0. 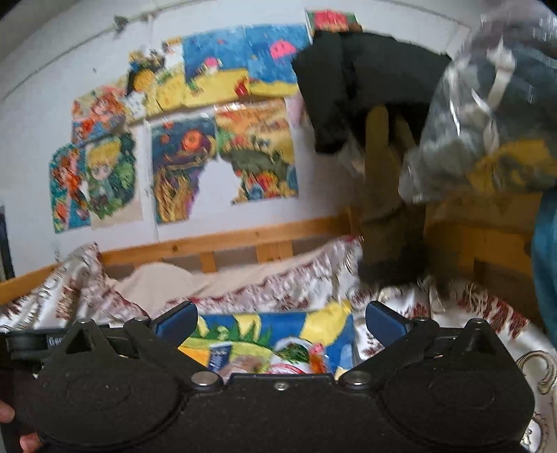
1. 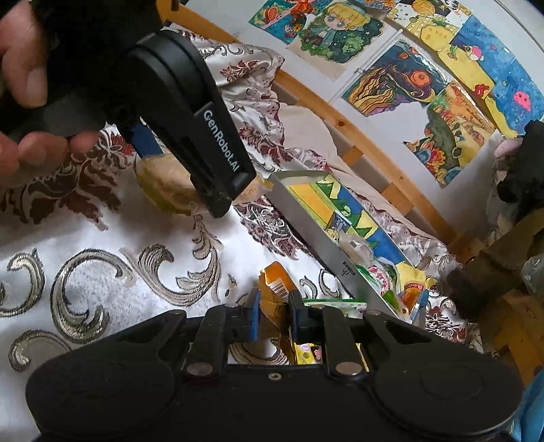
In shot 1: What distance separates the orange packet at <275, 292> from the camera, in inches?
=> 5.8 inches or so.
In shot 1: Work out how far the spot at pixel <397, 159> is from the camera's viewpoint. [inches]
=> 33.2 inches or so.
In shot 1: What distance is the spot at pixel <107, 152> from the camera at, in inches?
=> Roughly 8.5 inches.
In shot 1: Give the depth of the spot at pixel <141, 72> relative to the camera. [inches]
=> It's about 2.7 inches away.
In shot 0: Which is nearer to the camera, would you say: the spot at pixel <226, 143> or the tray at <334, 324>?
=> Should be the tray at <334, 324>.
